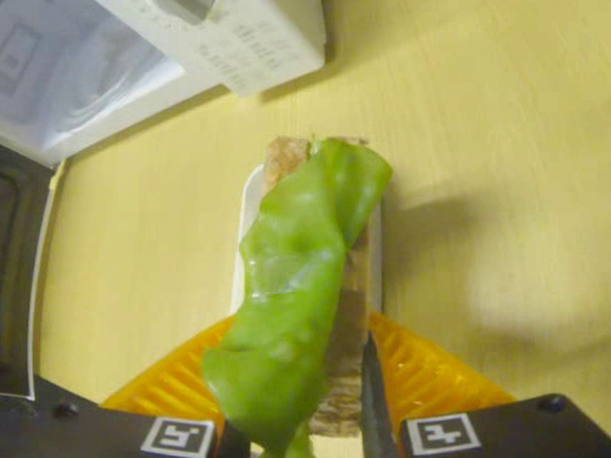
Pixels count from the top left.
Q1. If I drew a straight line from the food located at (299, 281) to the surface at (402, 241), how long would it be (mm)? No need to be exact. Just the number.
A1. 129

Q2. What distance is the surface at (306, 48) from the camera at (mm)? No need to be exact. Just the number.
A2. 270

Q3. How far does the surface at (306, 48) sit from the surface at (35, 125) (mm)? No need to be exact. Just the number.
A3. 320

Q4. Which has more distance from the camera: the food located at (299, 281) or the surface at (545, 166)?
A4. surface at (545, 166)

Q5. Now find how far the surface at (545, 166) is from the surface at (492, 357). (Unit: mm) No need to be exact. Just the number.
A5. 120

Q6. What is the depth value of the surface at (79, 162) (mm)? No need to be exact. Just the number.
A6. 472

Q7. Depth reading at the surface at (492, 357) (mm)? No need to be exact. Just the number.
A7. 182

